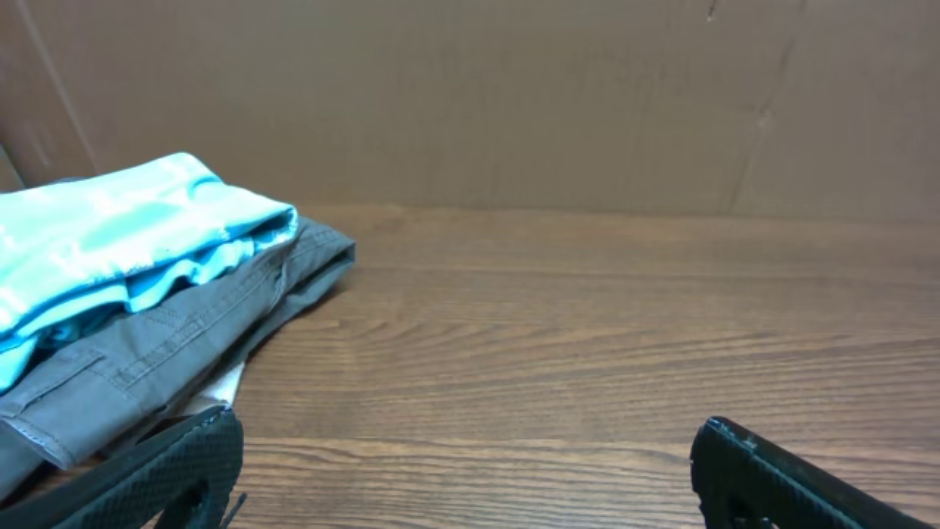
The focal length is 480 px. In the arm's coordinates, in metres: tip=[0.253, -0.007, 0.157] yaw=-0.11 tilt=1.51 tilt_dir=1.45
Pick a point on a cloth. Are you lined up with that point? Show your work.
Cloth: pixel (128, 373)
Going straight down, the gripper lands: below the picture
Error right in the picture ≈ -0.178 m
Error up in the picture ≈ 0.126 m
Picture right, in the arm's axes = (cos(yaw), sin(yaw)) = (cos(-0.11), sin(-0.11)) = (0.994, -0.110)
Picture up, in the arm's axes = (-sin(yaw), cos(yaw)) = (0.110, 0.994)
Move = error right · picture right + error up · picture up = -0.178 · (0.994, -0.110) + 0.126 · (0.110, 0.994) = (-0.163, 0.145) m
New position = tip + move = (0.253, -0.007) + (-0.163, 0.145) = (0.090, 0.138) m
Distance to move = √((-0.163)² + 0.145²) = 0.218 m
Lined up (within 0.02 m)? 0.218 ≥ 0.02, so no
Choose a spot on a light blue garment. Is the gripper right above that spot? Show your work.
Light blue garment: pixel (149, 227)
Going straight down, the gripper lands: below the picture
Error right in the picture ≈ -0.221 m
Error up in the picture ≈ 0.236 m
Picture right, in the arm's axes = (cos(yaw), sin(yaw)) = (cos(-0.11), sin(-0.11)) = (0.994, -0.110)
Picture up, in the arm's axes = (-sin(yaw), cos(yaw)) = (0.110, 0.994)
Move = error right · picture right + error up · picture up = -0.221 · (0.994, -0.110) + 0.236 · (0.110, 0.994) = (-0.194, 0.259) m
New position = tip + move = (0.253, -0.007) + (-0.194, 0.259) = (0.059, 0.252) m
Distance to move = √((-0.194)² + 0.259²) = 0.324 m
Lined up (within 0.02 m)? 0.324 ≥ 0.02, so no
